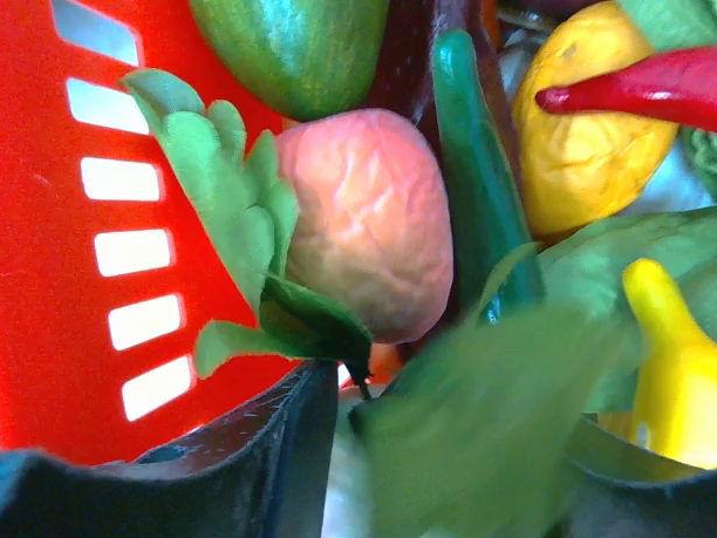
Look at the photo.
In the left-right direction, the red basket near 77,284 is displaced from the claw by 6 centimeters left.
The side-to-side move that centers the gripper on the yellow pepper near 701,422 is 7 centimeters right.
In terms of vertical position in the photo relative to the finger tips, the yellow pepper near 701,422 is further down.
